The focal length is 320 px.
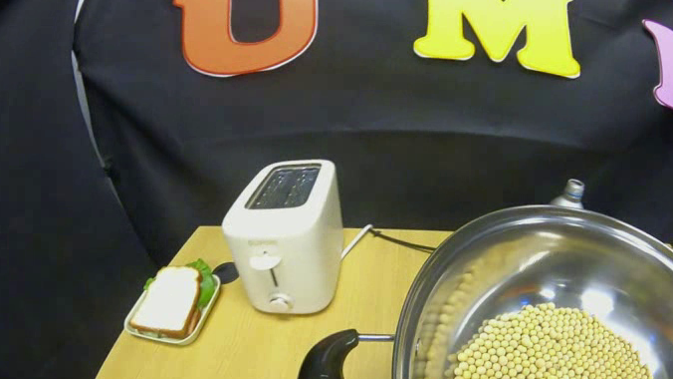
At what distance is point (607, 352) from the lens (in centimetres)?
13.8

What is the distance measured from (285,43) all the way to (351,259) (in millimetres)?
451

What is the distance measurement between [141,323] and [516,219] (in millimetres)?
442

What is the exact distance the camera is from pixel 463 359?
0.518ft

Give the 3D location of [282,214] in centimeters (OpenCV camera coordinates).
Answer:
(-6.0, 3.0, 34.9)

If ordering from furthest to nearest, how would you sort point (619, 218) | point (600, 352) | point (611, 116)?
point (619, 218)
point (611, 116)
point (600, 352)

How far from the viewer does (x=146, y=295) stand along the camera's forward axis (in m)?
0.378

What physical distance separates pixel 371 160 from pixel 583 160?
18.50 inches

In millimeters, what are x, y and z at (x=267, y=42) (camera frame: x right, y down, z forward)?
(-131, -314, 523)

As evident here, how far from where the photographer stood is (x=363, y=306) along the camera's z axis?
15.25 inches

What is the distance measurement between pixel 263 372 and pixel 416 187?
47.8 centimetres

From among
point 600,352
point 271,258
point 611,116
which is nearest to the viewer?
point 600,352

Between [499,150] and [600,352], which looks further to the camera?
[499,150]

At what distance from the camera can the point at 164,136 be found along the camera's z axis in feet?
1.947

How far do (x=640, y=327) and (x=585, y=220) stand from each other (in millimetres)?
116

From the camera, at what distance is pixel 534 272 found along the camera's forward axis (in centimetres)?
18.9

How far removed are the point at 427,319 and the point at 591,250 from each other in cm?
14.8

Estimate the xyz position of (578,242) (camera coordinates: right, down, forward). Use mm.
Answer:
(174, 33, 179)

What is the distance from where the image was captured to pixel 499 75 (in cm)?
52.6

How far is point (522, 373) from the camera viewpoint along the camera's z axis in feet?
0.464

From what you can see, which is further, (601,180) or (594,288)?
(601,180)

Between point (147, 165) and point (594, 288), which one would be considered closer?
point (594, 288)

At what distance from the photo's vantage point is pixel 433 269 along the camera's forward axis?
15.8cm
